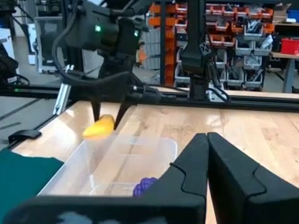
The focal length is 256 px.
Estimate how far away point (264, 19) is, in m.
2.15
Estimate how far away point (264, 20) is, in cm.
215.3
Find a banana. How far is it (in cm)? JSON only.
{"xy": [99, 127], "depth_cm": 47.7}
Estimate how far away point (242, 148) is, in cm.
51.8
